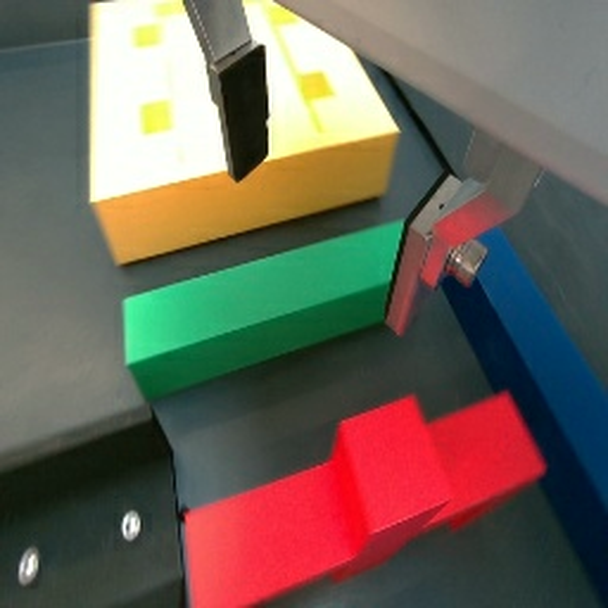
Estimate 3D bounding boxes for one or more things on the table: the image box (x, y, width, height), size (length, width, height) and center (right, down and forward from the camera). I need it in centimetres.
1. green rectangular block: [124, 221, 277, 178], [18.8, 3.9, 3.7], [-1.8, 0.3, 25.5] cm

